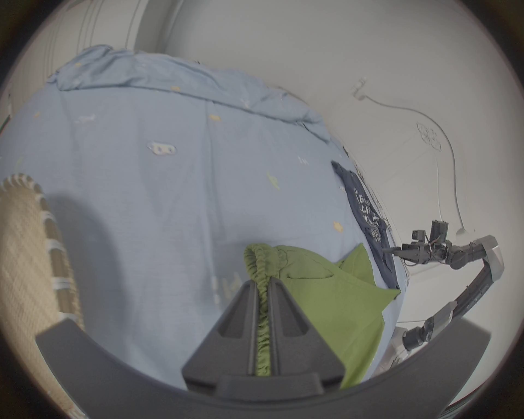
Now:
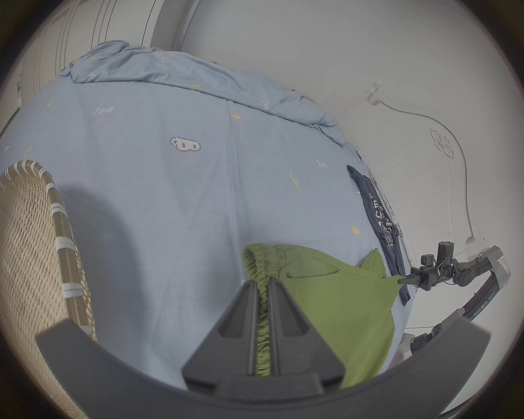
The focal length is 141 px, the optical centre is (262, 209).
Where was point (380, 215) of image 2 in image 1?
[366, 210]
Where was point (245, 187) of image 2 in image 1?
[219, 187]
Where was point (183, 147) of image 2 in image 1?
[160, 151]
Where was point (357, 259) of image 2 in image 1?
[339, 255]
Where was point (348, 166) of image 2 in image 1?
[332, 162]
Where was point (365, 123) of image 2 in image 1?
[351, 119]
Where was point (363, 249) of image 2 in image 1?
[346, 244]
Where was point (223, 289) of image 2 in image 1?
[196, 286]
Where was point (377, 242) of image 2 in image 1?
[362, 237]
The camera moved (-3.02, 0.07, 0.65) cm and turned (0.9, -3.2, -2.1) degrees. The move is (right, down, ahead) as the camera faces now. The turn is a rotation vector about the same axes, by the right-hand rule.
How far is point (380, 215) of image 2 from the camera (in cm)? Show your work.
Same point in image 1: (366, 210)
Lens distortion: too large to triangulate
Estimated depth ≈ 52.0 cm
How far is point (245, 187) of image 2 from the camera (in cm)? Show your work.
Same point in image 1: (219, 187)
Lens distortion: small
With the camera's turn undone = (219, 187) rotated by (-0.9, 3.2, 2.1) degrees = (228, 188)
Shift in x = 228 - 245 = -17 px
Pixels from centre = 228 - 262 = -34 px
Depth = (focal length × move right - pixels from centre × move ahead) / shift = (141 × (-3.02) - (-34) × 0.65) / (-17) = (-425.82 - (-22.1)) / (-17) = -403.72 / (-17) = 23.7 cm
